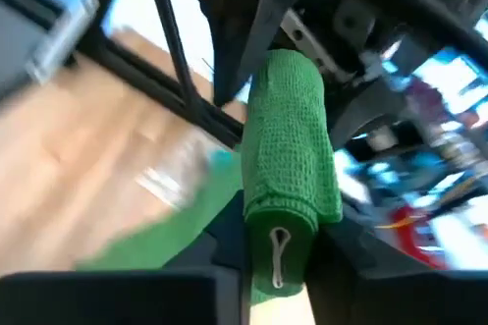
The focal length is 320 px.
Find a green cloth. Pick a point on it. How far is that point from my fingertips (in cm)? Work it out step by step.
Where the fingertips would meet: pixel (277, 203), depth ≈ 10.9 cm
Green cloth: pixel (290, 174), depth ≈ 8.5 cm
Forward = object depth - fingertip depth = 8.5 - 10.9 = -2.4 cm
Right of the fingertips ≈ 0.1 cm
Down from the fingertips ≈ -1.2 cm
Distance = √(forward² + right² + down²) = √((-2.4)² + 0.1² + (-1.2)²) = 2.7 cm
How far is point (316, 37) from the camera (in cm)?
17.0
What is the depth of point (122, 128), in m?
0.495
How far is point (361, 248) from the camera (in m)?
0.066
